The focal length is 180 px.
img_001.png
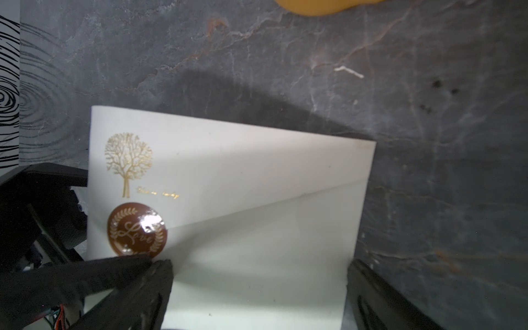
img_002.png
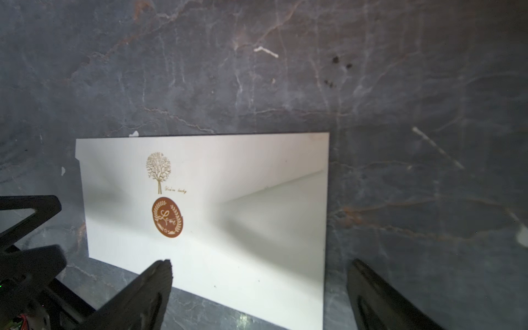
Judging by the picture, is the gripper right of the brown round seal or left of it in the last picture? right
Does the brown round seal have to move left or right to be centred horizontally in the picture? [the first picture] right
